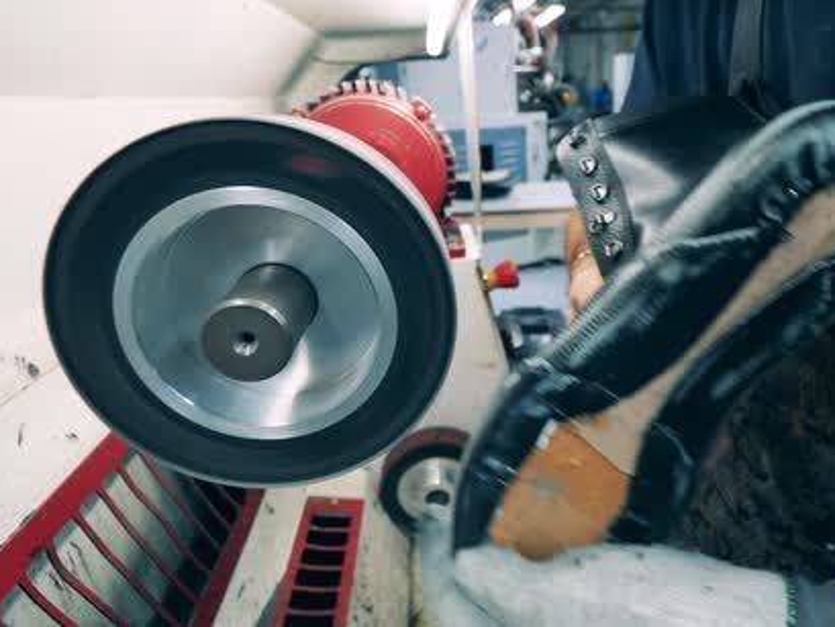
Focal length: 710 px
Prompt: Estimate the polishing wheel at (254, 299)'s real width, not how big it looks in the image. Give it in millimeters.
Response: Approximately 208 mm

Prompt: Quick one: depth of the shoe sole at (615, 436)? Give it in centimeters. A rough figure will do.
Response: Approximately 30 cm

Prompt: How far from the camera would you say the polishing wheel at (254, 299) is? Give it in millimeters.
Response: Approximately 338 mm

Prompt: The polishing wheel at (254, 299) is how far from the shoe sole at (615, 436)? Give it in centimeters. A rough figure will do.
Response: Approximately 18 cm

